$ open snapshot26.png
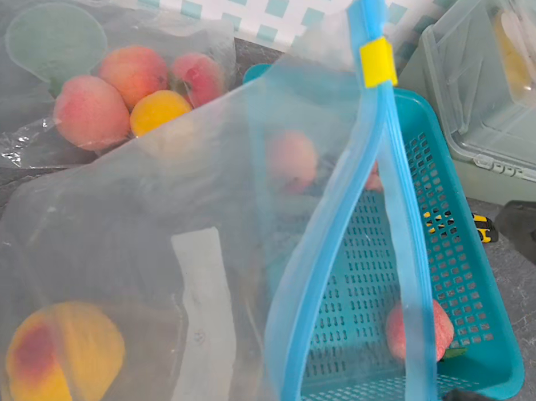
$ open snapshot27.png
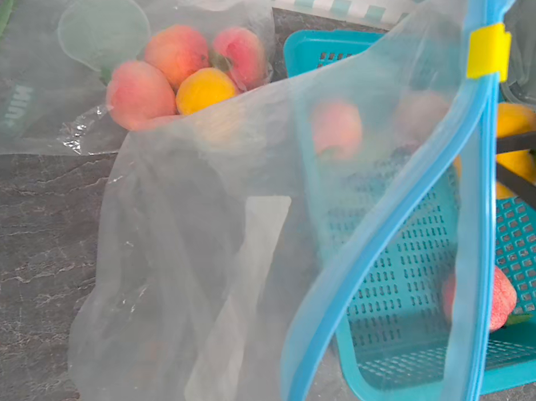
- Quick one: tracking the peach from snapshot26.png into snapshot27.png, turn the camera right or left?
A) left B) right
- B
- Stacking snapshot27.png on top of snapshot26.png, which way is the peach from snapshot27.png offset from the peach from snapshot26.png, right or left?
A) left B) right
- B
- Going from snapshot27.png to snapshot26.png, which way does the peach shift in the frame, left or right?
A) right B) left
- B
